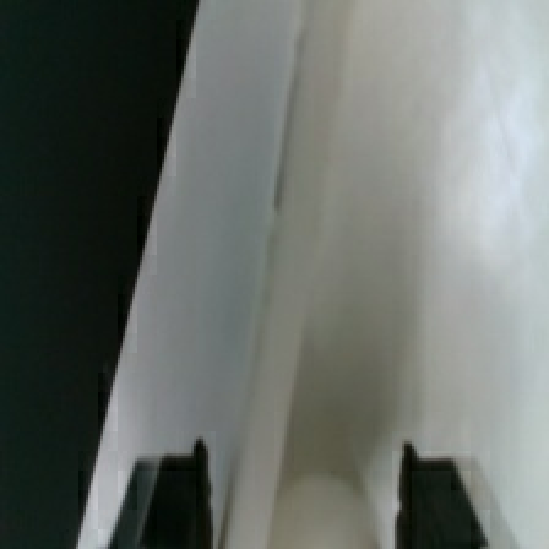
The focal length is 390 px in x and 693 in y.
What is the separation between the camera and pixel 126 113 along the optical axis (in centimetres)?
9.5

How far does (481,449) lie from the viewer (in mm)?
110

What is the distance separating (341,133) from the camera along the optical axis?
3.88 inches

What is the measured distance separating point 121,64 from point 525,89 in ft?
0.335

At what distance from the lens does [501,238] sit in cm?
10.4

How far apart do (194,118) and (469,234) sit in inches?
2.90

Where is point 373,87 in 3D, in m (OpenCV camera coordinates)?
(0.024, -0.026, 0.098)

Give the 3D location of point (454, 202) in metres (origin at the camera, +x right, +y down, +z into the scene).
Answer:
(0.046, -0.010, 0.102)

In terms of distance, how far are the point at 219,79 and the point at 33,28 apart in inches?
1.73

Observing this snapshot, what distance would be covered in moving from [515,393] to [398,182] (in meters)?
0.048

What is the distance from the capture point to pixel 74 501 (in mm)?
104

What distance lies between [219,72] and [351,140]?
35 mm

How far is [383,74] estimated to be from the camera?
9.8 centimetres

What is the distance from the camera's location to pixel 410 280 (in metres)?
0.104

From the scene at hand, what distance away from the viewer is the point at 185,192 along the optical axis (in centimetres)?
9.8

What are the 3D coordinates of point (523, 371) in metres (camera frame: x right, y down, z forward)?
(0.068, 0.016, 0.108)

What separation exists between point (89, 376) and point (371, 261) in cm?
7.6

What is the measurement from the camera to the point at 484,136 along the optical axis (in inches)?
3.98
